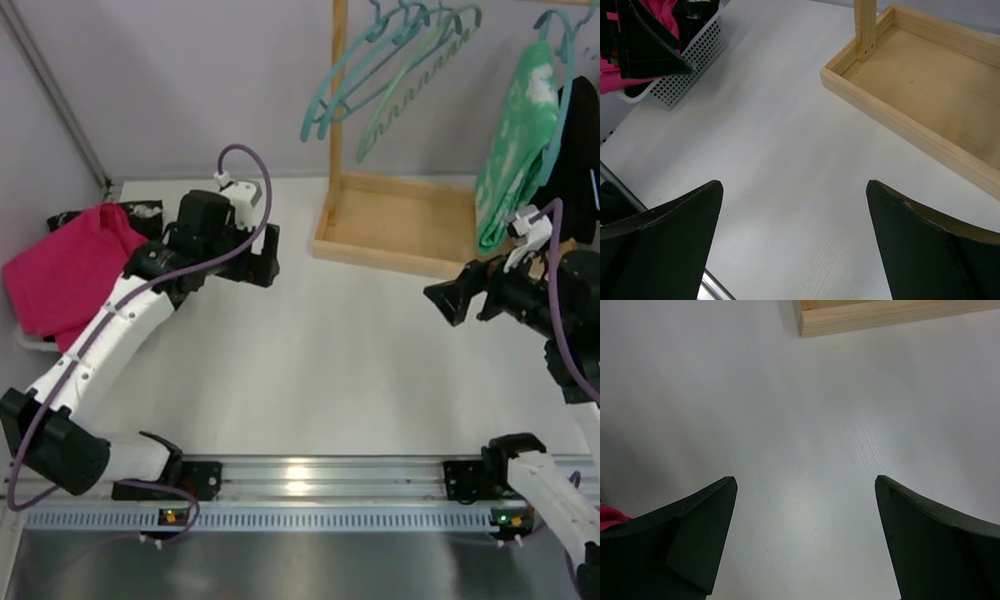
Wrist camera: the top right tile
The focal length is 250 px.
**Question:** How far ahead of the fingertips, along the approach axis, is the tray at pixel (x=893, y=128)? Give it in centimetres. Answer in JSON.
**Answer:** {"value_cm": 24.6}

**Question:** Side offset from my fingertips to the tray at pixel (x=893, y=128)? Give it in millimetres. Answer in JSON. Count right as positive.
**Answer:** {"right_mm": 180}

